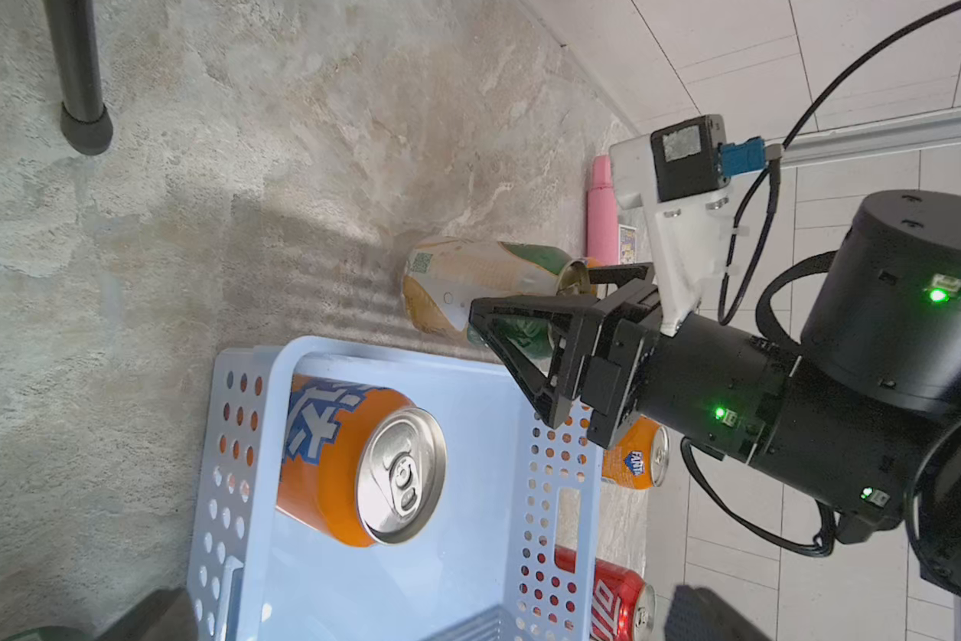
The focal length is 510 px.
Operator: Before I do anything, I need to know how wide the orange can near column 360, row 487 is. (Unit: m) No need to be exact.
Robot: My estimate is 0.07 m.
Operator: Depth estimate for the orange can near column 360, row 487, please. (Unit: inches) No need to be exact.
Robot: The depth is 8 in.
